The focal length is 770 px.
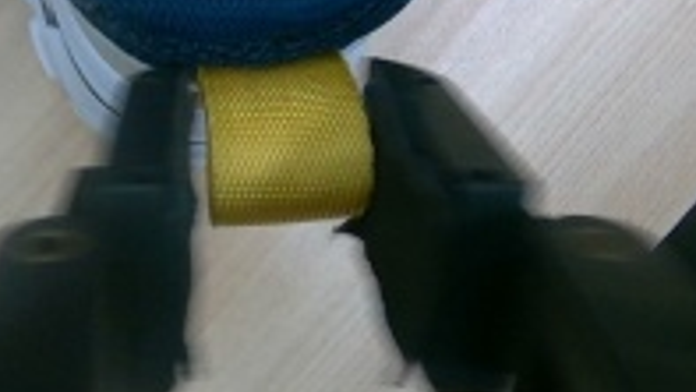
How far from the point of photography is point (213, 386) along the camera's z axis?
8.14 inches

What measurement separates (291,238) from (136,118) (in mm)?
111

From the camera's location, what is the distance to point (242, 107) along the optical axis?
0.337ft

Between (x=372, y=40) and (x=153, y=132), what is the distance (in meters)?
0.115

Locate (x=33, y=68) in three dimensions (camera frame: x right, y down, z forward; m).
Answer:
(-0.078, -0.031, 0.179)

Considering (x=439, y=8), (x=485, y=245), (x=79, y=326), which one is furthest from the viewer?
(x=439, y=8)

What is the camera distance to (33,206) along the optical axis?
0.611 ft

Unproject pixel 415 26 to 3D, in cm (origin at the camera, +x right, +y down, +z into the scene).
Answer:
(1.7, -4.4, 19.9)

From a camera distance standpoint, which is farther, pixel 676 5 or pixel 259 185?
pixel 676 5

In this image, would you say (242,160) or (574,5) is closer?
(242,160)

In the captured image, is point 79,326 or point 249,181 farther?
point 249,181

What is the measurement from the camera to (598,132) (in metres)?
0.217

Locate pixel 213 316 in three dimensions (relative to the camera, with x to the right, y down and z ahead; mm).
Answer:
(-36, 32, 203)

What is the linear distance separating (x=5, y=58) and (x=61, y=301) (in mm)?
132

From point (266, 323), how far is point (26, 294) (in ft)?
0.463

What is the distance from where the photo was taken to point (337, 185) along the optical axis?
0.338ft

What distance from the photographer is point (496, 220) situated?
85 mm

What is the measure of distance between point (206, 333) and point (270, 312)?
1.8cm

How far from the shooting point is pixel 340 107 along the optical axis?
10.5 cm

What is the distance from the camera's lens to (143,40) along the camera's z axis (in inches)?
4.07

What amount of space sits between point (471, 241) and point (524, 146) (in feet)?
0.438

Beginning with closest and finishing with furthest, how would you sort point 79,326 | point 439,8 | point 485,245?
point 79,326 < point 485,245 < point 439,8

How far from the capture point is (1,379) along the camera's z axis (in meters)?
0.058
